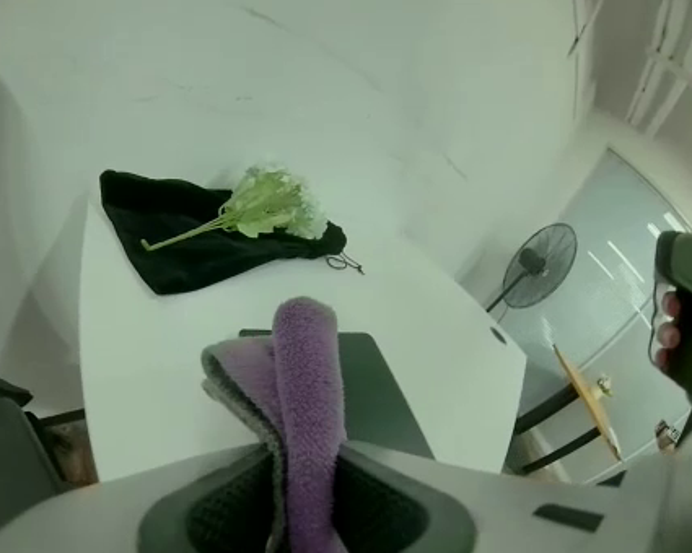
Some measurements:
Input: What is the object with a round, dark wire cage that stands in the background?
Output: It is a fan.
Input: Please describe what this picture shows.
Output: The picture shows a gripper holding a purple and grey cloth above a white table, on which an artificial-looking flower with pale petals lies across a black drawstring bag near a flat dark object, with a fan in the background.
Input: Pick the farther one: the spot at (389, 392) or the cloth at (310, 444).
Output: the spot at (389, 392)
